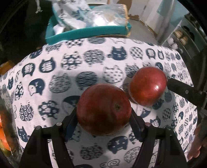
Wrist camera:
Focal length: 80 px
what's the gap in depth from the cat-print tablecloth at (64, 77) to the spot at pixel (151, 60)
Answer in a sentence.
The spot at pixel (151, 60) is farther by 48 millimeters.
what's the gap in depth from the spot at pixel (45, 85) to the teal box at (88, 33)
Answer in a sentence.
The teal box at (88, 33) is farther by 109 millimeters.
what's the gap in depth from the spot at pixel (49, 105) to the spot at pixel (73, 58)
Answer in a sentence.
The spot at pixel (73, 58) is farther by 29 millimeters.
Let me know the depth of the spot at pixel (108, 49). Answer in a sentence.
It's about 153 millimeters away.
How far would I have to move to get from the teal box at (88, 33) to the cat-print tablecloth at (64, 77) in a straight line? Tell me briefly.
Roughly 196 millimeters.
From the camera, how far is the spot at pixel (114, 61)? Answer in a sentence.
I'd say 156 millimeters.
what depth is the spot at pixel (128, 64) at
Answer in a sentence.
The camera is 163 millimeters from the spot at pixel (128, 64).
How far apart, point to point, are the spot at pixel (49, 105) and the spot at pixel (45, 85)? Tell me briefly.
Straight line: 37 millimeters.
